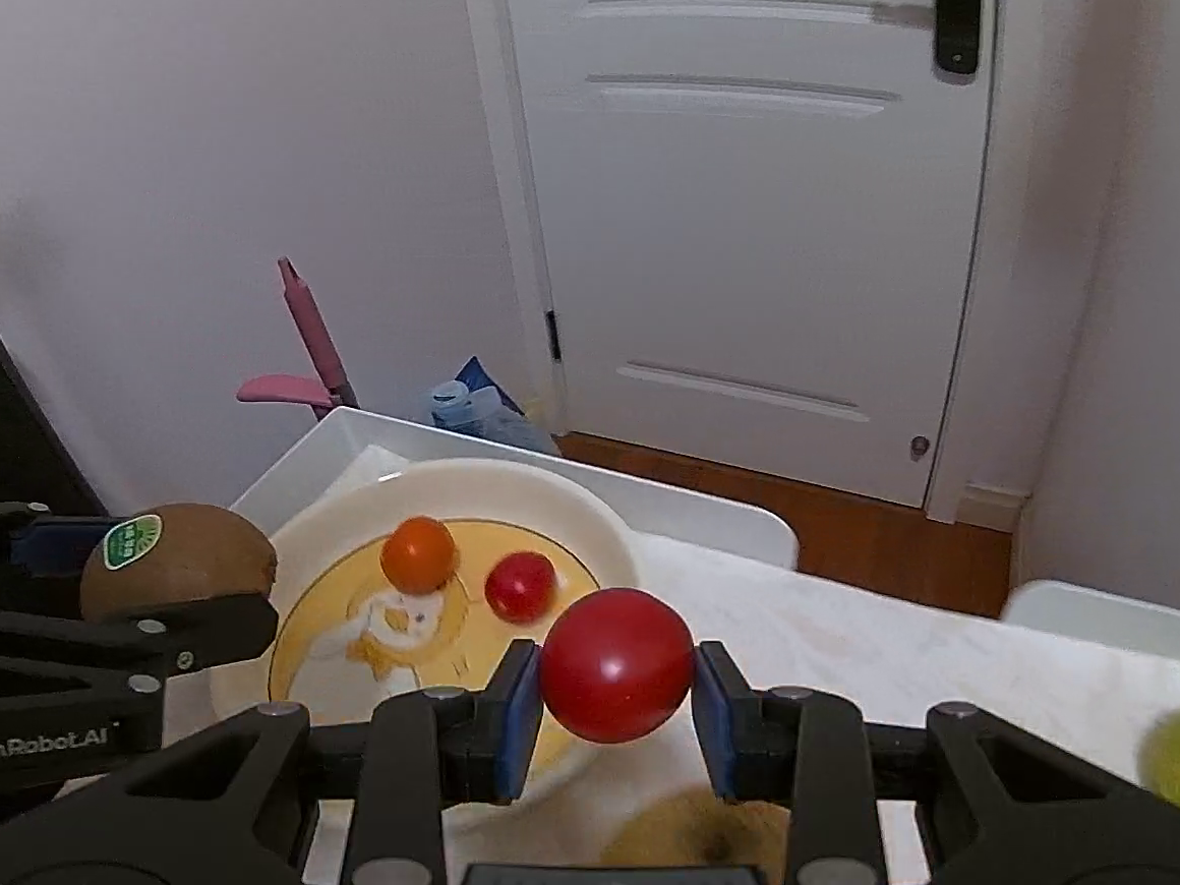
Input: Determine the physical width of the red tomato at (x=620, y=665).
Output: A gripper closing on the red tomato at (x=620, y=665) needs an opening of about 3.0 centimeters.
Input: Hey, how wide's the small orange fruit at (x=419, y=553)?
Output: Measured across, the small orange fruit at (x=419, y=553) comes to 3.8 centimeters.
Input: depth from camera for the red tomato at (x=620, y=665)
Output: From where the picture was taken, the red tomato at (x=620, y=665) is about 13.0 centimeters away.
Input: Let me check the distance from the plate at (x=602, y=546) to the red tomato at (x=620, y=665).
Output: In the real scene, the plate at (x=602, y=546) and the red tomato at (x=620, y=665) are separated by 22.0 centimeters, point to point.
